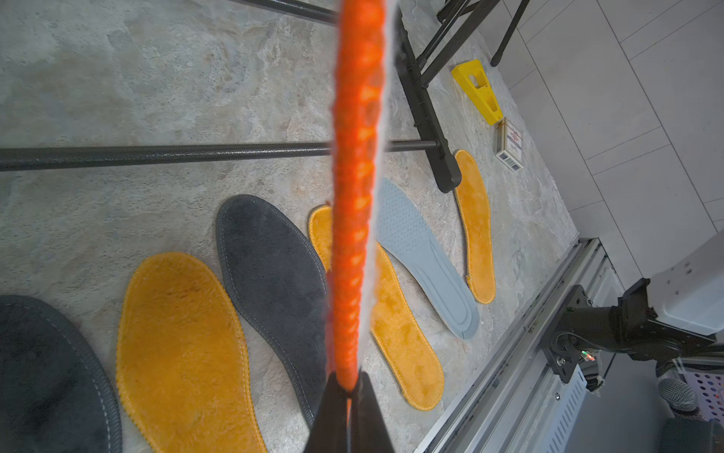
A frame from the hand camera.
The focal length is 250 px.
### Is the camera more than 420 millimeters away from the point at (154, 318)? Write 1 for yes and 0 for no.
0

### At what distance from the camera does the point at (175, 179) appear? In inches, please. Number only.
8.5

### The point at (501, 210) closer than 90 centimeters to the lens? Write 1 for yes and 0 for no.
1

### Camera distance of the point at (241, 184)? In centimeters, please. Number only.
24.3

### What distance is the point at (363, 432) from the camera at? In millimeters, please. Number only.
64

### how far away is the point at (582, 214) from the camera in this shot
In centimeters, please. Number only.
63.8

